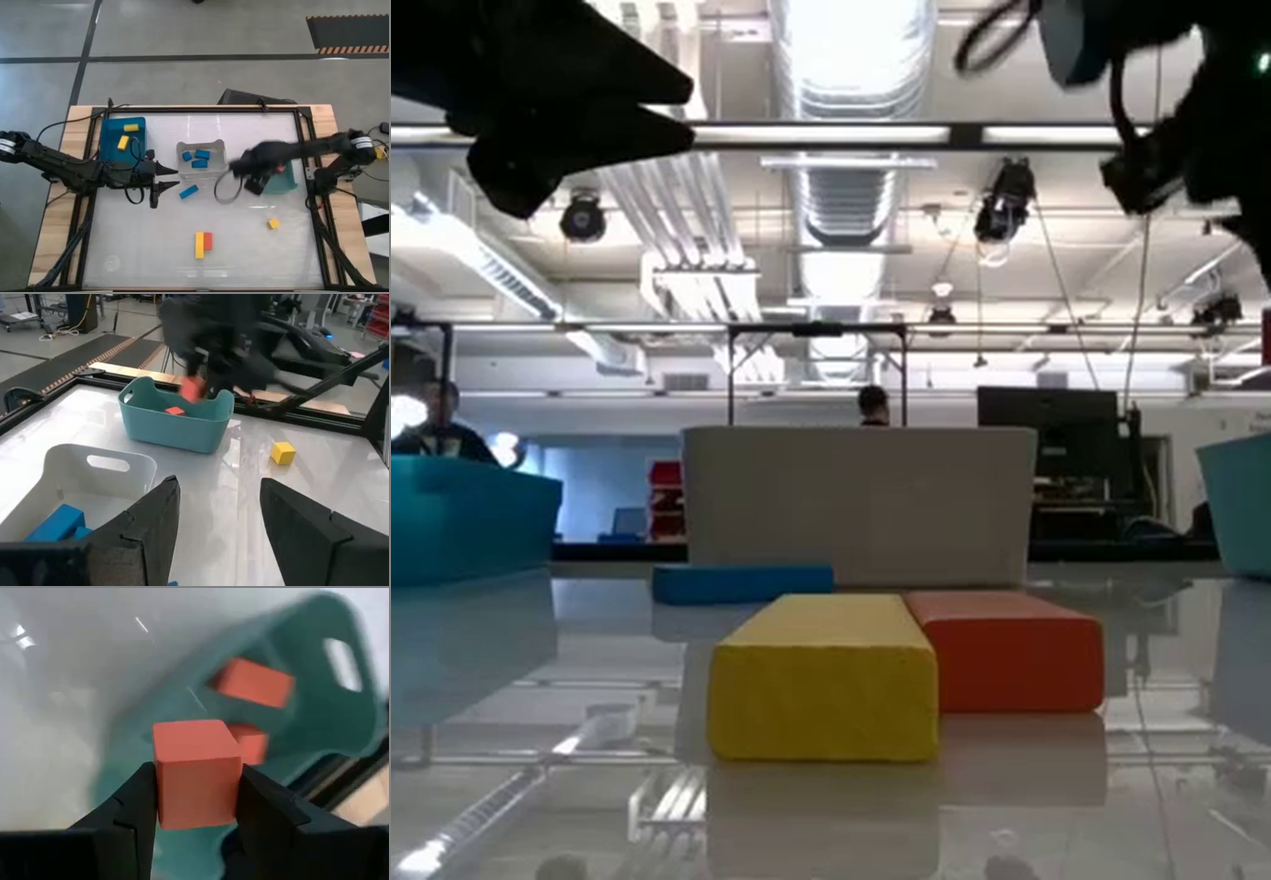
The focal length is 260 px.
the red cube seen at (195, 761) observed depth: 8.8 cm
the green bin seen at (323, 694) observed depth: 22.9 cm
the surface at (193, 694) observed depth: 22.4 cm
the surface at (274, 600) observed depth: 22.4 cm
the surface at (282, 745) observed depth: 25.8 cm
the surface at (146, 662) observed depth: 20.2 cm
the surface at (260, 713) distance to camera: 25.2 cm
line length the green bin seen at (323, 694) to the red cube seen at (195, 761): 18.3 cm
